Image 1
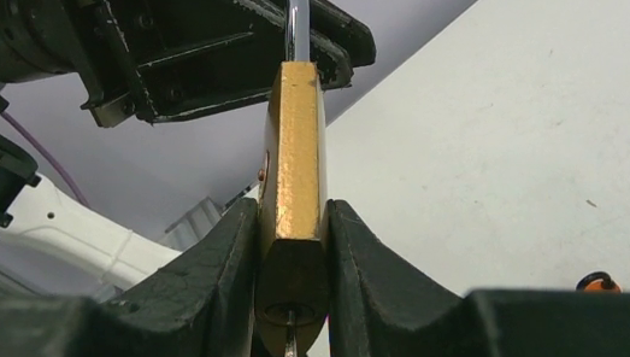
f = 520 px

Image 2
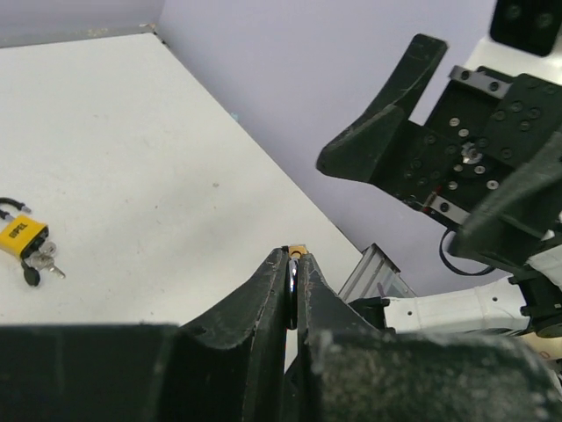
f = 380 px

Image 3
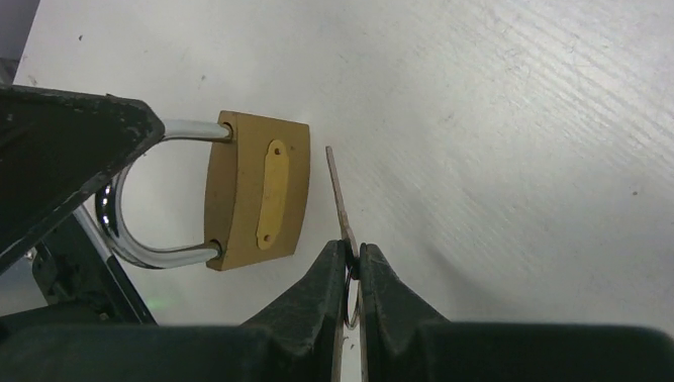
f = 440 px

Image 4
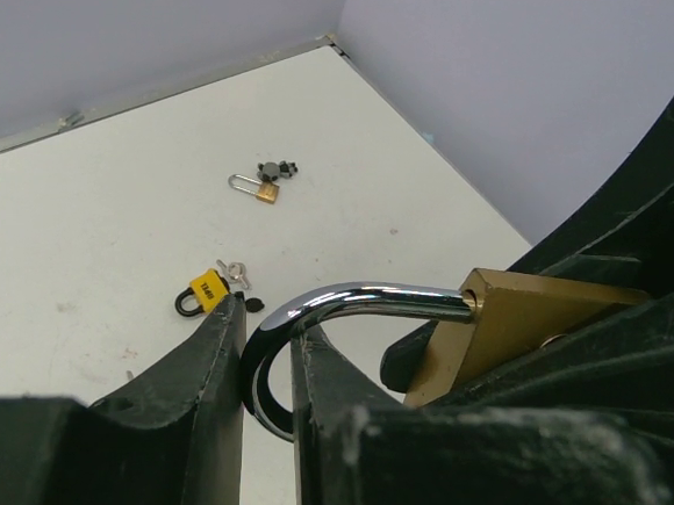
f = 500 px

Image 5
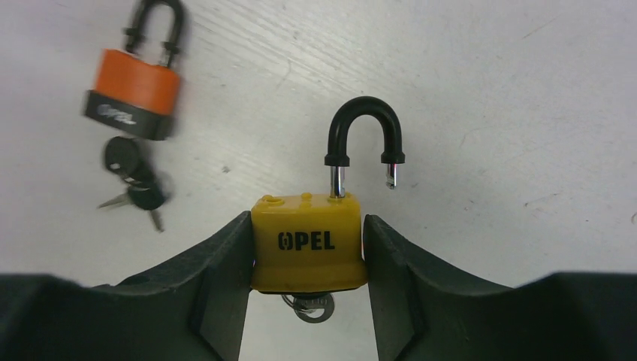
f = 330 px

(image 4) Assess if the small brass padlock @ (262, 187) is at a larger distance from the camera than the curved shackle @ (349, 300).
Yep.

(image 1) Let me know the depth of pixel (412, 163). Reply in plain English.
The range from the camera to pixel (412, 163) is 72.3 cm.

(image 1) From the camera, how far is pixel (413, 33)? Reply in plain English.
From the lens, pixel (413, 33) is about 90.4 cm away.

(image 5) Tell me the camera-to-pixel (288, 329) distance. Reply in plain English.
The range from the camera to pixel (288, 329) is 23.6 cm.

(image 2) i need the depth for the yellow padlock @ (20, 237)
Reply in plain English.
Measured from the camera, the yellow padlock @ (20, 237) is 48.3 cm away.

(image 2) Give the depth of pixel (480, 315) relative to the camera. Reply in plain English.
Relative to the camera, pixel (480, 315) sits at a depth of 49.6 cm.

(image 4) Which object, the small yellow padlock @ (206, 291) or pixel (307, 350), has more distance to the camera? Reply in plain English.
Looking at the small yellow padlock @ (206, 291) and pixel (307, 350), the one further back is the small yellow padlock @ (206, 291).

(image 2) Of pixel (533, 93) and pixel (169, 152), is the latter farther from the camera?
Yep.

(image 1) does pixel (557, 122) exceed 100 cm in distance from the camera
Nope.

